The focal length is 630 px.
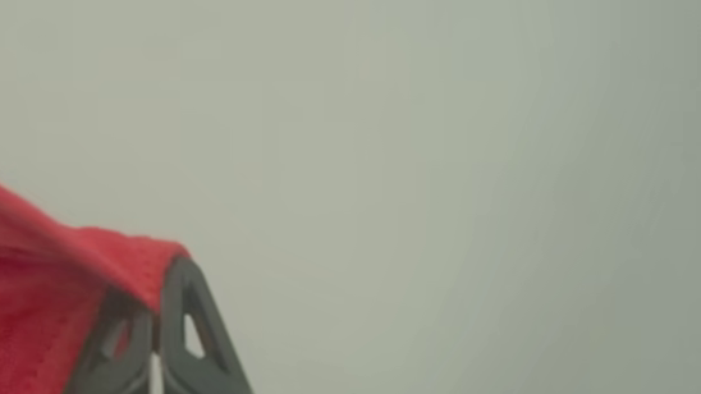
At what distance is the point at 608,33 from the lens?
53.1 cm

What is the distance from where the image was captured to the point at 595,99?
53.8cm

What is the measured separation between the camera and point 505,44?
0.52 meters

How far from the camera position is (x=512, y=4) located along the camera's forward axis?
1.688 ft

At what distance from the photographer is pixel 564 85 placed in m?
0.53

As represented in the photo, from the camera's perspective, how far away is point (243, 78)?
0.48 meters

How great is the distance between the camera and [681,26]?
0.54 m

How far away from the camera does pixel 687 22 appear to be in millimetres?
538
